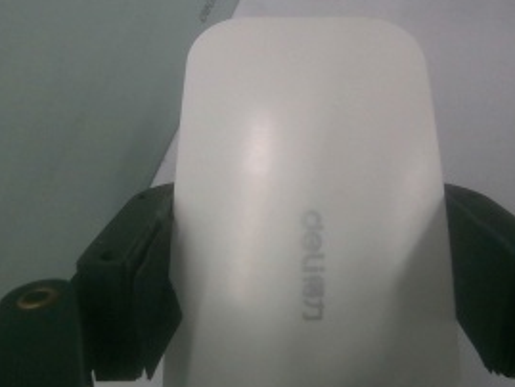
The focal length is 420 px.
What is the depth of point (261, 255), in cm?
8.2
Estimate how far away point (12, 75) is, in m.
0.112
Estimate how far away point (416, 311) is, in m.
0.079
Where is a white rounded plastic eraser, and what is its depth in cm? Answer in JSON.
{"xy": [311, 267], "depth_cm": 8.1}
